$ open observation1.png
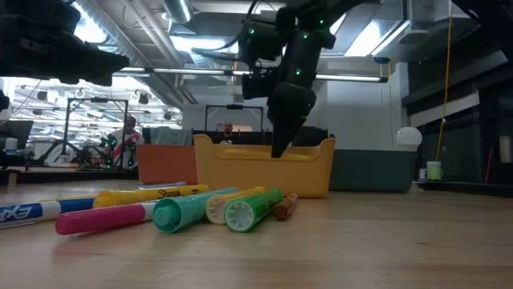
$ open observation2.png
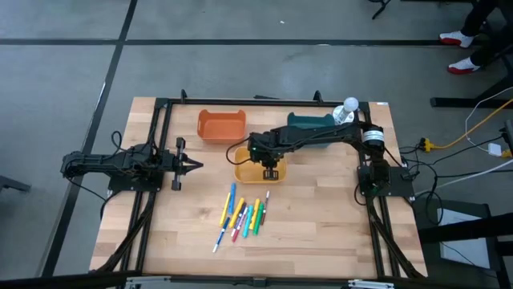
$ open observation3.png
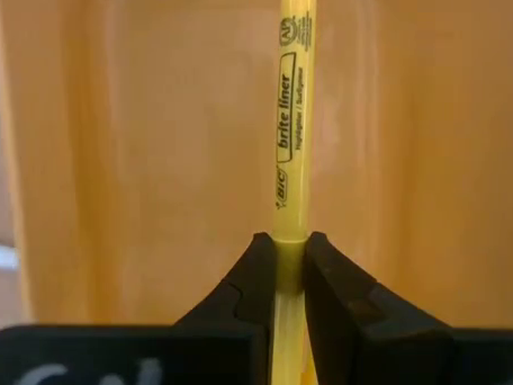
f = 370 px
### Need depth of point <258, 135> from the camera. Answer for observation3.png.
154 mm

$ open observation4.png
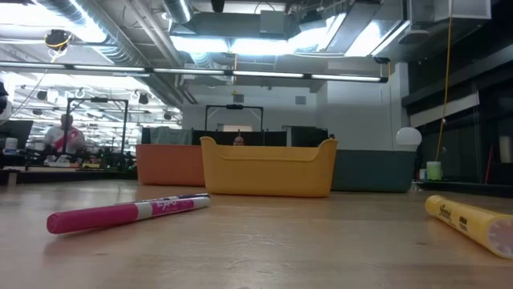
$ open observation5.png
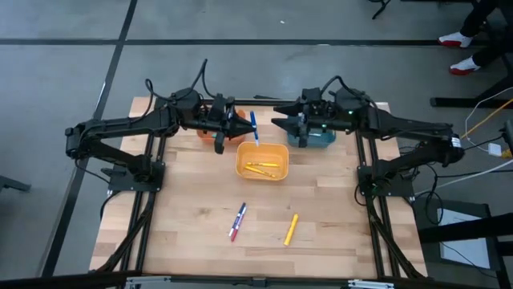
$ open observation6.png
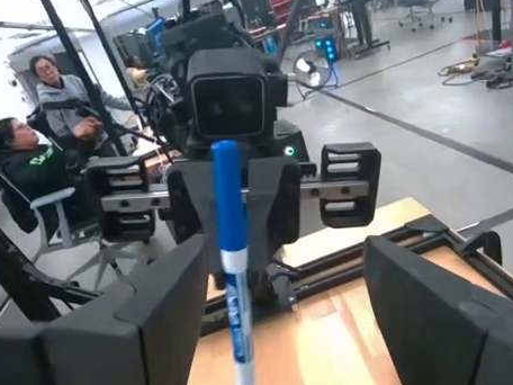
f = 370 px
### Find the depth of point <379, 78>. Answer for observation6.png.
4677 mm

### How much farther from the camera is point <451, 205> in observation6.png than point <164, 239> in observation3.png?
1883 mm

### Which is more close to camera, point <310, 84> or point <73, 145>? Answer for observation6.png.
Point <73, 145>

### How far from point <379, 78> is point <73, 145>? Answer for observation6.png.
3939 mm

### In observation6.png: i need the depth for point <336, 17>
5093 mm

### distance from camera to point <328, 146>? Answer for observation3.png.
157 mm

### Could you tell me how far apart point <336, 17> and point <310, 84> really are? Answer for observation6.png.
1029 mm

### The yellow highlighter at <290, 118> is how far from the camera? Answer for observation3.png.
94 mm

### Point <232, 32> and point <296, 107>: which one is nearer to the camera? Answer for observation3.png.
Point <296, 107>

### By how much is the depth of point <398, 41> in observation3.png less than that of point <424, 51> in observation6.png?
4722 mm

